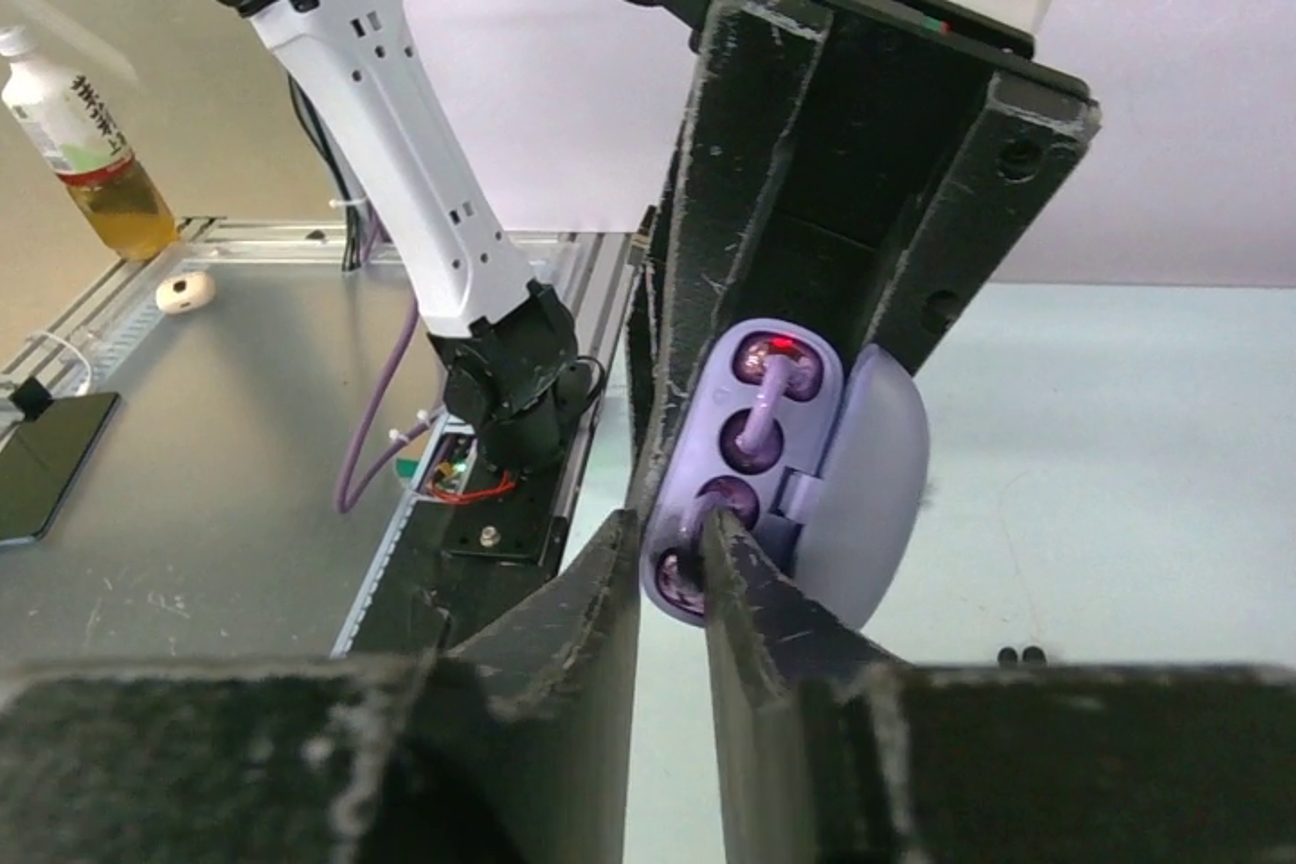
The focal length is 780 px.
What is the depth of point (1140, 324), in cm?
66.4
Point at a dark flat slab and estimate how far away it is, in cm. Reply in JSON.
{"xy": [22, 467], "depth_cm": 62.3}
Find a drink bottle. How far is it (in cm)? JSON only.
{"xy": [87, 152], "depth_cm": 76.2}
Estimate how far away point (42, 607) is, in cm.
53.5
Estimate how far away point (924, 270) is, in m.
0.157
